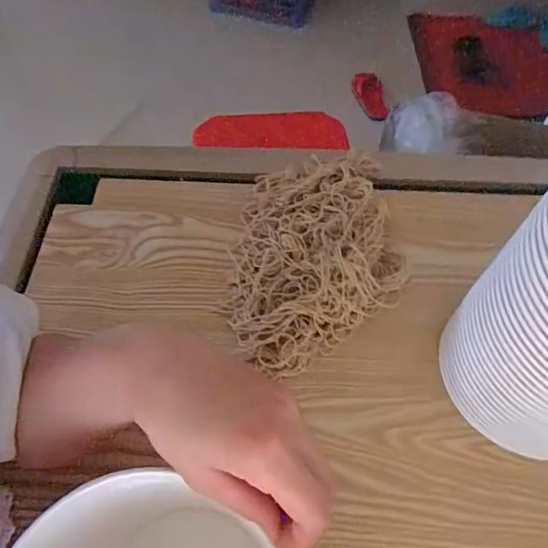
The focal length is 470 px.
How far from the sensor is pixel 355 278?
0.434 m

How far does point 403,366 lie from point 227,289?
0.191 meters

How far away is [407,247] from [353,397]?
0.184 m

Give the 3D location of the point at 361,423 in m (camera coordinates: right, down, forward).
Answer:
(0.079, 0.135, 0.425)

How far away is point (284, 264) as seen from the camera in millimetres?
465

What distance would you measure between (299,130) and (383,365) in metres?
0.599

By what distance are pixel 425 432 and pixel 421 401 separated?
0.091ft

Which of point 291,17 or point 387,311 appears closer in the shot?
point 387,311

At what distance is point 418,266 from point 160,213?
0.295 meters

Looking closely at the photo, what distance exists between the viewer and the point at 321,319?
1.477 feet

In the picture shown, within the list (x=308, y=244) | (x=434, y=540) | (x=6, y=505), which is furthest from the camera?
(x=308, y=244)

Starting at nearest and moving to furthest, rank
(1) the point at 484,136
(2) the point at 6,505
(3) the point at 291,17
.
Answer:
(2) the point at 6,505
(3) the point at 291,17
(1) the point at 484,136

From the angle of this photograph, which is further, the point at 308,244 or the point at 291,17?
the point at 291,17

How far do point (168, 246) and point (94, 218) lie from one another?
9.7cm

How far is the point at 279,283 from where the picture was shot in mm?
460

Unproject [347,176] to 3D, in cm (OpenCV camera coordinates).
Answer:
(8.1, -10.7, 51.4)

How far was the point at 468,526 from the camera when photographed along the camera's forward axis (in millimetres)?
382

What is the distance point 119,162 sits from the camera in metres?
0.592

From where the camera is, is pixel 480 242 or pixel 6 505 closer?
pixel 6 505

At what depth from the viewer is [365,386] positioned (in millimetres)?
442

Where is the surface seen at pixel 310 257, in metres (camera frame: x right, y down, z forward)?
(0.035, -0.016, 0.457)

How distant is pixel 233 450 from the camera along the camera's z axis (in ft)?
0.673

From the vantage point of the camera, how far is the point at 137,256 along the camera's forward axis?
0.512 m
